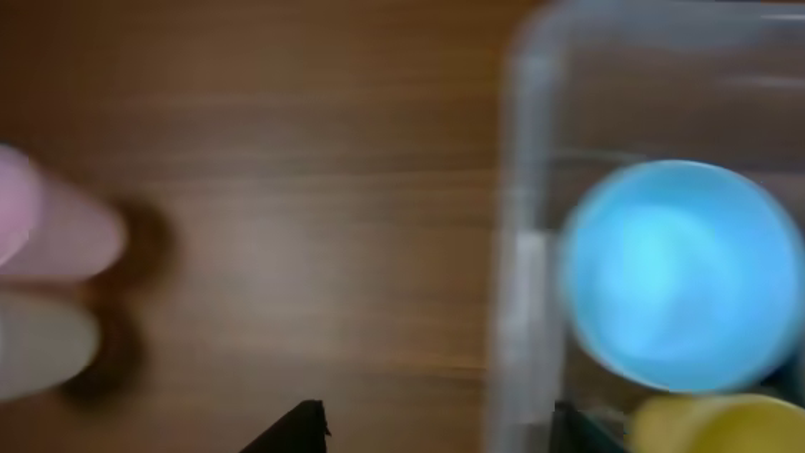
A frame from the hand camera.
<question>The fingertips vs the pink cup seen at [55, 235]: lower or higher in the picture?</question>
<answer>lower</answer>
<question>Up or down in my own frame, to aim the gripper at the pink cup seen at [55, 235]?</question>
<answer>down</answer>
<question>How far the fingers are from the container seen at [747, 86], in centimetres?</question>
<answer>24.7 cm</answer>
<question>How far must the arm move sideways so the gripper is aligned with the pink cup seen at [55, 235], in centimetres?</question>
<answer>24.4 cm to the left</answer>
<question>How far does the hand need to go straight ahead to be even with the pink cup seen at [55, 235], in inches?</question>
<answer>7.7 in</answer>
